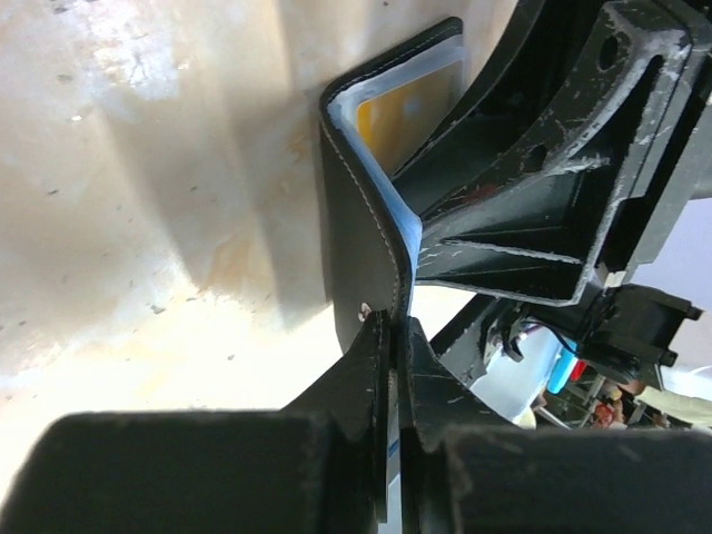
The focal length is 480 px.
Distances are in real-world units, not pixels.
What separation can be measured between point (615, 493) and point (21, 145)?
0.408 feet

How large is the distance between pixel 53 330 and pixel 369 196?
0.301 ft

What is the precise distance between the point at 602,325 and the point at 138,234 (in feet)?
1.335

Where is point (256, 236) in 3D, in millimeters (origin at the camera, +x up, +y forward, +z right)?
(11, 173, -35)

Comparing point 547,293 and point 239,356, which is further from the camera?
point 239,356

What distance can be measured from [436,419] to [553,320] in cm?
42.9

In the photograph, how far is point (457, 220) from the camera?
163mm

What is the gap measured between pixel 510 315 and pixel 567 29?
33.5 cm

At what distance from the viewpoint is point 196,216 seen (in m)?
0.150

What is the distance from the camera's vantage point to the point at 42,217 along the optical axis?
0.118 m

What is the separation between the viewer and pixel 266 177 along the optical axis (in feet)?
0.533

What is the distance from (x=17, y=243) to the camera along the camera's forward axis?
0.116 meters

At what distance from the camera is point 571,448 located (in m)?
0.031

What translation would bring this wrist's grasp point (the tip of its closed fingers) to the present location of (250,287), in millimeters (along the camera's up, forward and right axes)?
(12, 34, -50)

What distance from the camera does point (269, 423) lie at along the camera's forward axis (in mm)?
34

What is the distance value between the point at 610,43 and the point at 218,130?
0.108m

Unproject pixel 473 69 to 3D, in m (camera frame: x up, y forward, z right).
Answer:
(0.094, 0.225, 0.056)

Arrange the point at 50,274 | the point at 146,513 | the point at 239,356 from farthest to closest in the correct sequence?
1. the point at 239,356
2. the point at 50,274
3. the point at 146,513

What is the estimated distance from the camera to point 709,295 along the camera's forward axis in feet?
2.195

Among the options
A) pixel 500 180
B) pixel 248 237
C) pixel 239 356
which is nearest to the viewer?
pixel 500 180

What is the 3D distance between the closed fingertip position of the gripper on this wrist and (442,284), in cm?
4.2

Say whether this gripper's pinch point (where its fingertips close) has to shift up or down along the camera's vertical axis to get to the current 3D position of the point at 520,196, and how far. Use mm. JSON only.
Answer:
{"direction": "up", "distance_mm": 43}

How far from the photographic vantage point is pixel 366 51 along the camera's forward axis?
0.553ft

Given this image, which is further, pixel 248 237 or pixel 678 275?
pixel 678 275

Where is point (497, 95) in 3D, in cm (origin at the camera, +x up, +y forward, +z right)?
(6.3, 17.2, 5.2)

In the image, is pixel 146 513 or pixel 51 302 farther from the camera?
pixel 51 302

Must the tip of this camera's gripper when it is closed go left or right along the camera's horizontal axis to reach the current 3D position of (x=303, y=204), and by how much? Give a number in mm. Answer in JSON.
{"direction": "left", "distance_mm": 31}
